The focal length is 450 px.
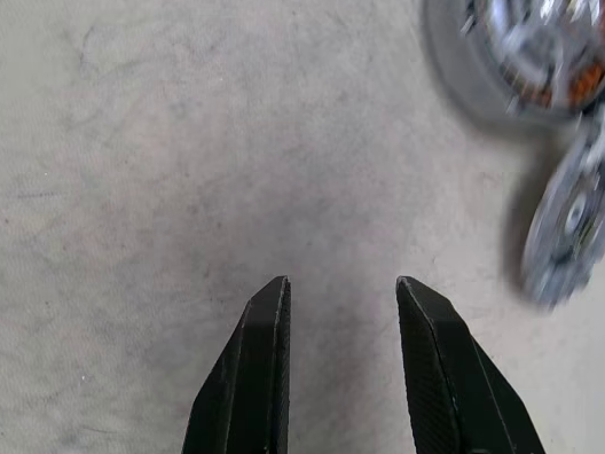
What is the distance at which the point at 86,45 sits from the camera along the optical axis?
10.1cm

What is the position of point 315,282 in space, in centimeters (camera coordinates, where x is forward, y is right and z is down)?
(12.8, 0.4, 1.6)

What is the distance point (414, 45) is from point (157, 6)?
0.288ft

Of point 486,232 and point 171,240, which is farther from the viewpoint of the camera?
point 486,232

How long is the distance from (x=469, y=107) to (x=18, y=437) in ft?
0.547

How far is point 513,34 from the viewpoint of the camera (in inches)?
6.08

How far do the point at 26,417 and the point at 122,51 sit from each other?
0.274ft

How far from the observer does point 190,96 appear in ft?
0.371

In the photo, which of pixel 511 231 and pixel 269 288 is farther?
pixel 511 231

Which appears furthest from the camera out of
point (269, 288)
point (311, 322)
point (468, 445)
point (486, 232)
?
point (486, 232)

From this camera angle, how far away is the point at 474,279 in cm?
16.8

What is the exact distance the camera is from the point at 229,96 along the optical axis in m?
0.119

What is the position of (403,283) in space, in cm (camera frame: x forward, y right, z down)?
(9.5, 2.1, 1.2)

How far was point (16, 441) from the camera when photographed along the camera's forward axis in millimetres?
90

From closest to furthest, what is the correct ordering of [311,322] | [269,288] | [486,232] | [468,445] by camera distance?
[468,445]
[269,288]
[311,322]
[486,232]

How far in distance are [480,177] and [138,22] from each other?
13.0cm

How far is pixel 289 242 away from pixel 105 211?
1.88 inches

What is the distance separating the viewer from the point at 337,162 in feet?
0.448

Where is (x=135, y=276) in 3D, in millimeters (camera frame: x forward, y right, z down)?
(104, -39, 12)

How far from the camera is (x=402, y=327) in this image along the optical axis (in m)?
0.095

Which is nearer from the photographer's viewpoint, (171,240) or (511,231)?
(171,240)

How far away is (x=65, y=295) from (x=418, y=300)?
2.91 inches

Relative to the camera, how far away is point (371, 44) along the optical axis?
14.6cm
